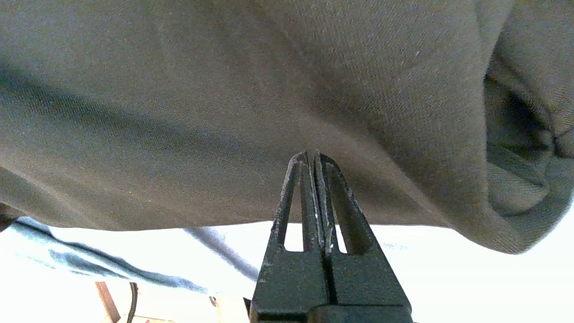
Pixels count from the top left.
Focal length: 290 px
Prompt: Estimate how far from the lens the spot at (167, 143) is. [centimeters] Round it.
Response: 17 centimeters.

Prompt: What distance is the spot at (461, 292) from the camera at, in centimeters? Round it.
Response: 22 centimeters.

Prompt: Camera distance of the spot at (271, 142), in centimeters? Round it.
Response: 17 centimeters.

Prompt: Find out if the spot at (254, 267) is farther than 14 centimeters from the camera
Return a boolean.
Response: True

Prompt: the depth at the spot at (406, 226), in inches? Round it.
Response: 8 inches.

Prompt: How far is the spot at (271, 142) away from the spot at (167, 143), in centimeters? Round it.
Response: 6 centimeters.

